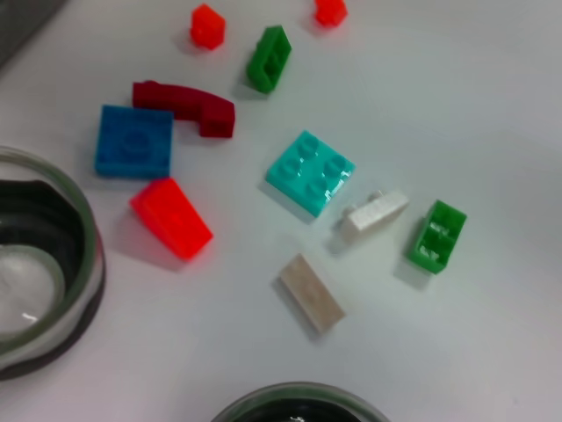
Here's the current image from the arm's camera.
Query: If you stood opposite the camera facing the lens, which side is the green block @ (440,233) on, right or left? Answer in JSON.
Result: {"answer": "left"}
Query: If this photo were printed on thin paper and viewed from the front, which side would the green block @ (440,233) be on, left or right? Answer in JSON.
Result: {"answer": "right"}
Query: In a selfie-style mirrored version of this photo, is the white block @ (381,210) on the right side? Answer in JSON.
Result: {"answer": "no"}
